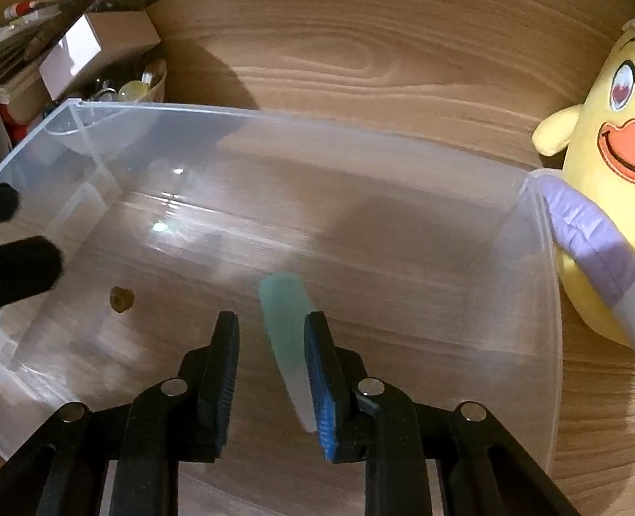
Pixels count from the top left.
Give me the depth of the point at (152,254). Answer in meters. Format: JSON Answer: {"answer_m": 0.18}
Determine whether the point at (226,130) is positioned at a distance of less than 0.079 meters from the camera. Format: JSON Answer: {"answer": false}
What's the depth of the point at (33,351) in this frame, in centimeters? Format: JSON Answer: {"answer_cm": 14}
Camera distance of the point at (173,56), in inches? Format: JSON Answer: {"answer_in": 9}
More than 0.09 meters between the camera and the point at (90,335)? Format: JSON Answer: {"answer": true}
